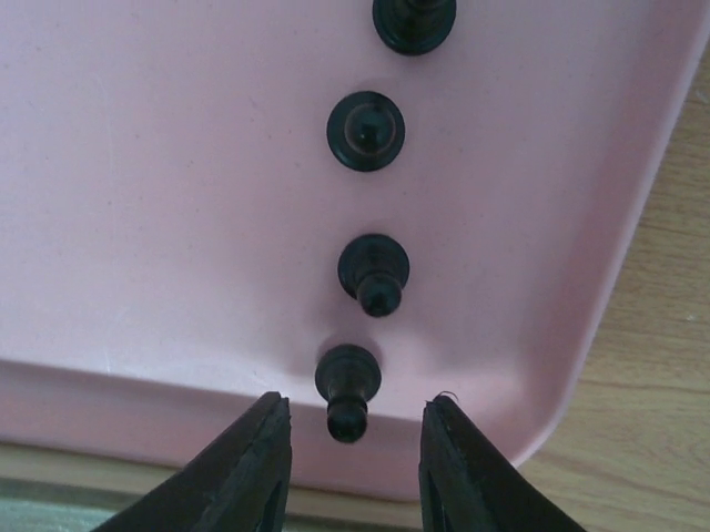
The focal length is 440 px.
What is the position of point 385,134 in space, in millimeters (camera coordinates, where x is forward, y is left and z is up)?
(71, -5, 21)

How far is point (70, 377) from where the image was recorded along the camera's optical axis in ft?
0.35

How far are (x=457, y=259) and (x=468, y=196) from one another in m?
0.01

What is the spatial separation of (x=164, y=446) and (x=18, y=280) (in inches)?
2.01

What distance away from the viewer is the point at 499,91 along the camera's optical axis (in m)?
0.09

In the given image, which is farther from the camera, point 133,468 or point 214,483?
point 133,468

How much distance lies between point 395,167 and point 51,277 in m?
0.08

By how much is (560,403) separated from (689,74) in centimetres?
7.3

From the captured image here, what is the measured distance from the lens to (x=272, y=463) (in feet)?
0.26

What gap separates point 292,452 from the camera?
105 mm

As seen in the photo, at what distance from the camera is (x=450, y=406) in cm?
8.4

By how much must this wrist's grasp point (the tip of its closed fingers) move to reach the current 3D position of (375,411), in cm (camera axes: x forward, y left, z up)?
(1.5, -0.4, -0.3)

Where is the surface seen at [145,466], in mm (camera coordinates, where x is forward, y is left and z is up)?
(99, 48, -46)

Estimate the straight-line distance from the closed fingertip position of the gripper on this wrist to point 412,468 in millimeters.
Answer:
24

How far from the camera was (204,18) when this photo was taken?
3.35 inches

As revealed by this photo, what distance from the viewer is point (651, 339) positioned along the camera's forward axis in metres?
0.11

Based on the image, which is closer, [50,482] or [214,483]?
[214,483]

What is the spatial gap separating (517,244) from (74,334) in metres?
0.11

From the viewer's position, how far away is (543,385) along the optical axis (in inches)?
3.97

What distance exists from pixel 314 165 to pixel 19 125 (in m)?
0.06

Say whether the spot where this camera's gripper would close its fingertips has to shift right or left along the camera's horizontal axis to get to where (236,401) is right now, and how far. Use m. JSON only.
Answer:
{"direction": "left", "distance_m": 0.031}

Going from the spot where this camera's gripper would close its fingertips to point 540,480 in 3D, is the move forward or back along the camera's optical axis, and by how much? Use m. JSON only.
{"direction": "forward", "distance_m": 0.025}

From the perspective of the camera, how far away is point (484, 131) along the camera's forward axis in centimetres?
9.2

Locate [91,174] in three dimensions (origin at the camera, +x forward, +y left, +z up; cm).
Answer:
(9.3, 5.7, 2.0)
